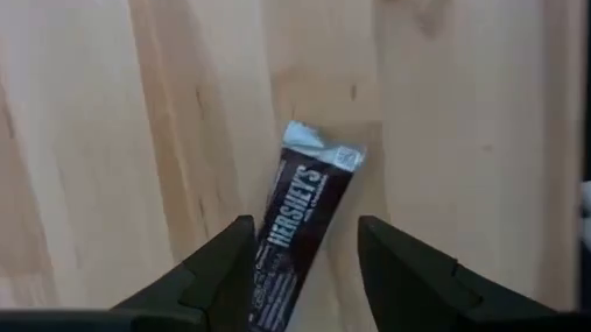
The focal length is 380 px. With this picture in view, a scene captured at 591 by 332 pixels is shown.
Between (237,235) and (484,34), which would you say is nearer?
(237,235)

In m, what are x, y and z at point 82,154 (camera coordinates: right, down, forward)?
(-0.075, -0.004, 0.128)

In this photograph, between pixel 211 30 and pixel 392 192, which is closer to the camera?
pixel 211 30

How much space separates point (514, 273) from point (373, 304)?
0.120 m

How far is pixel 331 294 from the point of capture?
0.524 ft

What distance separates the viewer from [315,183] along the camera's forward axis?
0.136m

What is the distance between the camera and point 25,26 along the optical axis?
0.118 m

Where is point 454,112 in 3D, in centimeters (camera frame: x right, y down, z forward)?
(6.5, -2.2, 16.0)

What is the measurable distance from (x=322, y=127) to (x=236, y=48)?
44 mm

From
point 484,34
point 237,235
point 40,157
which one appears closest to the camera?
point 237,235

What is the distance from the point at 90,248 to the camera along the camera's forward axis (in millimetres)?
133

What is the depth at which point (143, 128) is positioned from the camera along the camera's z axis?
13.2 centimetres

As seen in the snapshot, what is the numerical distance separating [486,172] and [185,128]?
128mm

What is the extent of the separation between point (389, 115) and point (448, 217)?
5.3 cm

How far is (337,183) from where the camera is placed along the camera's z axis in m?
0.137

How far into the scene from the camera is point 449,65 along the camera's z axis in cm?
15.6

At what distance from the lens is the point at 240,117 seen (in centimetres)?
13.9

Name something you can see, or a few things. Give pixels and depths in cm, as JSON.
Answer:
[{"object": "dark brown candy", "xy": [295, 232], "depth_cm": 13.6}]
